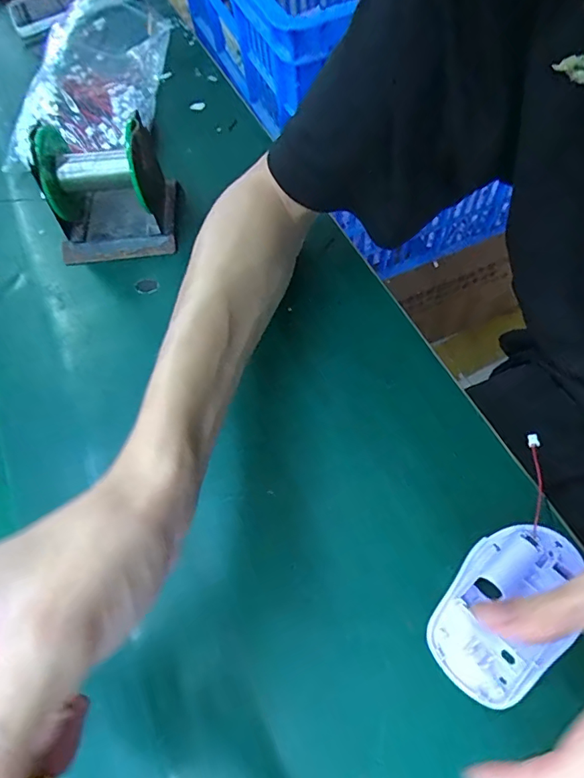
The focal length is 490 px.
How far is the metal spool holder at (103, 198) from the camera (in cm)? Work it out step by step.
Opposite edges: (135, 112), (135, 258)
Physical size ~ 11.9 cm
Size in the image = 258 - 112 = 146 px
Depth = focal length * physical size / size in the image = 490 * 11.9 / 146 = 39.9 cm
